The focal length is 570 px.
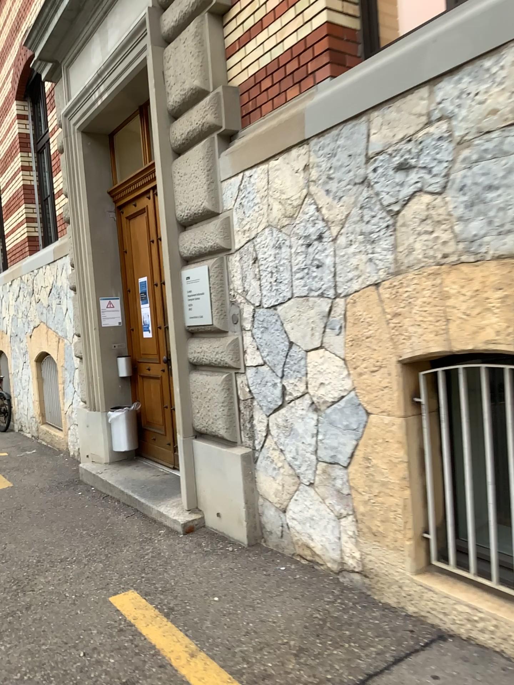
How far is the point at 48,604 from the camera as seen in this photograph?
3170mm

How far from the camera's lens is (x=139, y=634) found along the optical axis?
2.74 metres

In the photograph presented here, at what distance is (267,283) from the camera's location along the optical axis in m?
3.40

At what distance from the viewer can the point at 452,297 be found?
2.33m

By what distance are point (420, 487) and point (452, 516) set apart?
213 millimetres

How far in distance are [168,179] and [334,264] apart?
163cm

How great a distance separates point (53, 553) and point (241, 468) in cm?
146

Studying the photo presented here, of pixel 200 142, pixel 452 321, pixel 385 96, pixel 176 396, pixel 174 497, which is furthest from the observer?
pixel 174 497

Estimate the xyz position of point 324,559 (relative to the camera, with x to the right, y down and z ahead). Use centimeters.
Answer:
(38, 124, 314)

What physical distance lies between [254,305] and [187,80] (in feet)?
5.33

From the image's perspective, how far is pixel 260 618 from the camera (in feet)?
9.07

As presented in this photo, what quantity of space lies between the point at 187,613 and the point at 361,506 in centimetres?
104

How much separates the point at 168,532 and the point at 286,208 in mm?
2461

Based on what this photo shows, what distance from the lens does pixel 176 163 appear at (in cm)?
399

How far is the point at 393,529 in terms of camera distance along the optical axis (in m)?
2.70

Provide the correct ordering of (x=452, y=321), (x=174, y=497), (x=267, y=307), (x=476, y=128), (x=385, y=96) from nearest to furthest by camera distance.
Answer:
(x=476, y=128), (x=452, y=321), (x=385, y=96), (x=267, y=307), (x=174, y=497)

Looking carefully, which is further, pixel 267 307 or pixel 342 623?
pixel 267 307

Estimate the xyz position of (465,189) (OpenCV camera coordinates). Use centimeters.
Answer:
(82, -57, 223)

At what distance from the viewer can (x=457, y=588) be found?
247 centimetres

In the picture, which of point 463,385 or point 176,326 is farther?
point 176,326

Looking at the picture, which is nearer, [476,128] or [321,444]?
[476,128]

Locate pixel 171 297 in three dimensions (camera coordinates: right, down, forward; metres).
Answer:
(-0.60, -0.27, 4.03)

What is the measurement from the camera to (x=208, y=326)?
3.95 metres
